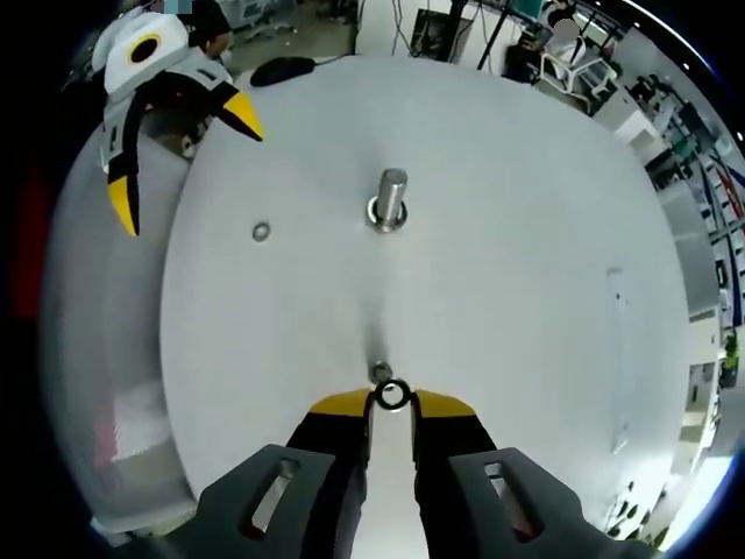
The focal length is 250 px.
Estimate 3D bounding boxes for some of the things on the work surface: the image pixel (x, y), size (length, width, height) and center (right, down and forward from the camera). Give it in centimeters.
silver metal bolt: [387, 212], [3.5, 2.8, 6.7], [1.2, -6.0, 19.6] cm

